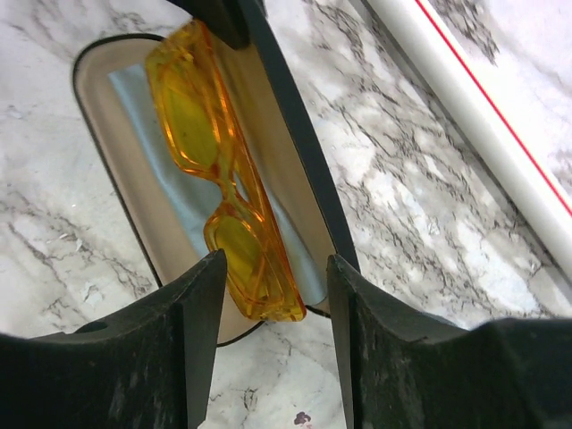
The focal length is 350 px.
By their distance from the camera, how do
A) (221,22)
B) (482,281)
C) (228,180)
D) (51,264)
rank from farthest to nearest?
(482,281) > (51,264) > (228,180) > (221,22)

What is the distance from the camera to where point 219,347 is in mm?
203

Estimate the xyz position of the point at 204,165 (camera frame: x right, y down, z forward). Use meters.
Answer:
(-0.041, -0.025, 0.171)

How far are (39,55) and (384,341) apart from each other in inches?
9.48

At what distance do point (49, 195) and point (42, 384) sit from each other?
0.615 ft

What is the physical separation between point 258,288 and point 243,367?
0.184 ft

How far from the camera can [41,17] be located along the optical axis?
20.0 cm

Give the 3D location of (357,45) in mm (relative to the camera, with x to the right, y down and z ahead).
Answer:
(44, -108, 220)

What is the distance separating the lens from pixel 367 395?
69mm

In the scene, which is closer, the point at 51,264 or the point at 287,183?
the point at 287,183

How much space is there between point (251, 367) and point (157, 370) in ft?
0.470

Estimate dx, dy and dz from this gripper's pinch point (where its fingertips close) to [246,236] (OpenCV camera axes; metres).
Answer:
(-0.015, -0.010, 0.025)

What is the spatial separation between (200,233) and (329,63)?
0.130 meters

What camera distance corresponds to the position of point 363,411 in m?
0.075

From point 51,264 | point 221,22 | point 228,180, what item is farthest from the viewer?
point 51,264

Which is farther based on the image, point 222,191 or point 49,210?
point 49,210

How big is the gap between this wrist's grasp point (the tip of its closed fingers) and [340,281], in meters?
0.045

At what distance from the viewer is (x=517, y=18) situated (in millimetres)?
232

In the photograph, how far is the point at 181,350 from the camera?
3.47 inches

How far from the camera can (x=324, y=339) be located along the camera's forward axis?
0.209 m

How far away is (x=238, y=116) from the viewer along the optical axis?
0.171 metres

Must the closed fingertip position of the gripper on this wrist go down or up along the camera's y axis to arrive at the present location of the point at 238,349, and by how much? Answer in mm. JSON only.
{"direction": "down", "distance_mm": 58}

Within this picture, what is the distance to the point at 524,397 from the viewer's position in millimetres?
29

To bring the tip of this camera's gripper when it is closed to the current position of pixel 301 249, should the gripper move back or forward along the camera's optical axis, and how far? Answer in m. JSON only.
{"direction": "forward", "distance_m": 0.030}

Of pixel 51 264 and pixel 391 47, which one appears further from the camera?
pixel 391 47

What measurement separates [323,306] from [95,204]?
140 mm

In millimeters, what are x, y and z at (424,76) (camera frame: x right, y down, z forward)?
(82, -85, 211)
